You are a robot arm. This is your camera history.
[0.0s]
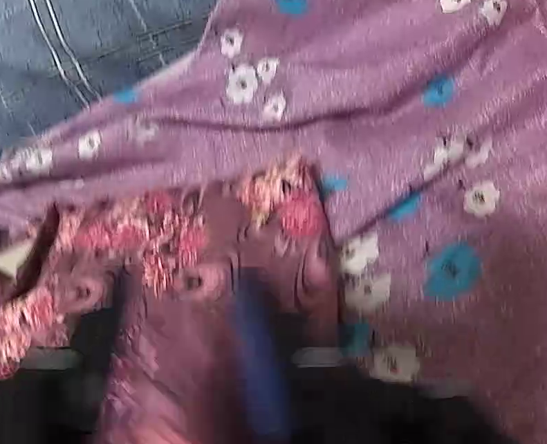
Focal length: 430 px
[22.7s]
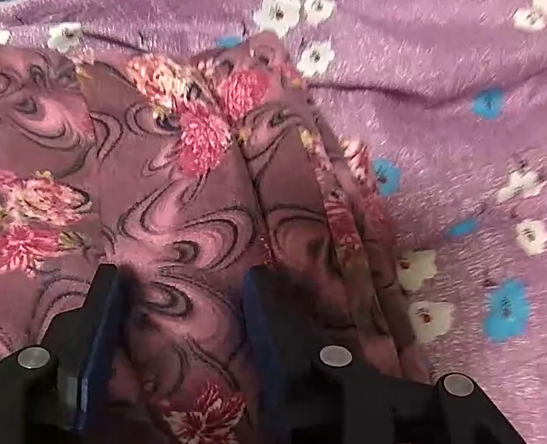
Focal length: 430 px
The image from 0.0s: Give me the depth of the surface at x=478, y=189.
Approximately 18.0cm.
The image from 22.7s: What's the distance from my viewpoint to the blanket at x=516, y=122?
Approximately 18.8cm.
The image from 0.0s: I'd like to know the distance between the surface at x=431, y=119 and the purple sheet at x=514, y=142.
About 4.6cm, straight-line.
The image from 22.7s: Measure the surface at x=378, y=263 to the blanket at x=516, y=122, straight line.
Just about 12.1cm.
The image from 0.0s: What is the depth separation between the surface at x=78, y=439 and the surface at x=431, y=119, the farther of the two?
Around 13.0cm deeper.
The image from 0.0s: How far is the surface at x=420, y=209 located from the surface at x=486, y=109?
Roughly 6.3cm.
